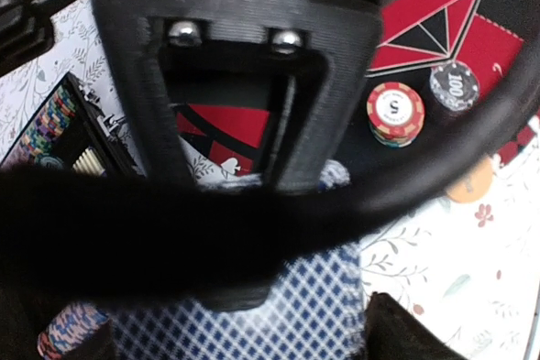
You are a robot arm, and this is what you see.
**Compute the distance from the fingertips to the orange button near (x=472, y=182).**
189 millimetres.

